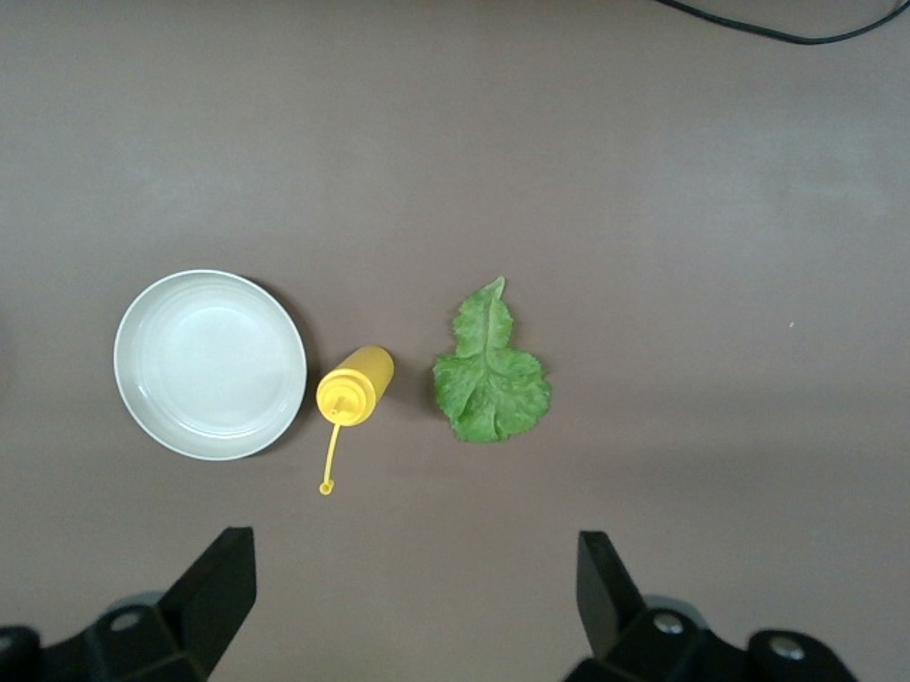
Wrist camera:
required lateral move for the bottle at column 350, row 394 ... left
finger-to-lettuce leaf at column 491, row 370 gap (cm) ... 40.0
